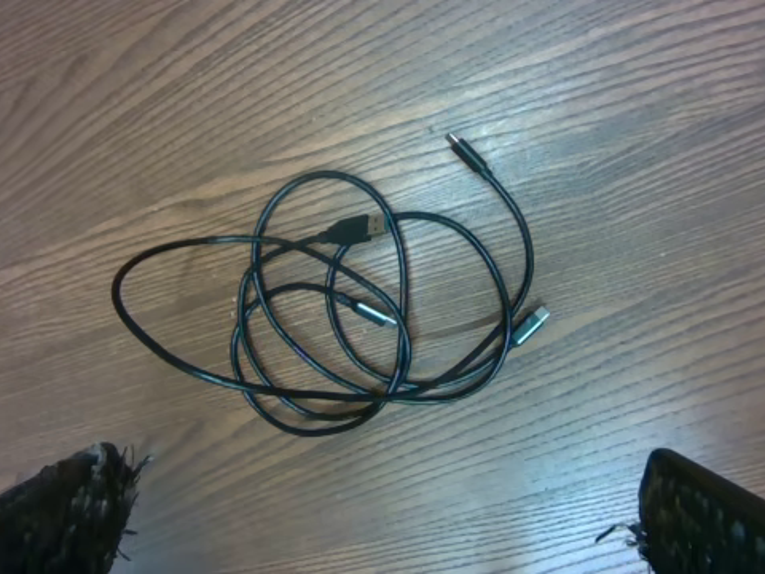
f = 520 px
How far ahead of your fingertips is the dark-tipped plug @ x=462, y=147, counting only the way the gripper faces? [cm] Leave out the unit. 25
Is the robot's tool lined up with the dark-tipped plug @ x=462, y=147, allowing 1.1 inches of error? No.
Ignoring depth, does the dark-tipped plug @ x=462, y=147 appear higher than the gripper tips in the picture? Yes.
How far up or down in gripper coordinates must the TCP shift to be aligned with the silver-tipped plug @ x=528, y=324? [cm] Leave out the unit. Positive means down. 9
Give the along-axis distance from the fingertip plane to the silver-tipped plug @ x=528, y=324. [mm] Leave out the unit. 219
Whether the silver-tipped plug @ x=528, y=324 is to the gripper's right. Yes.
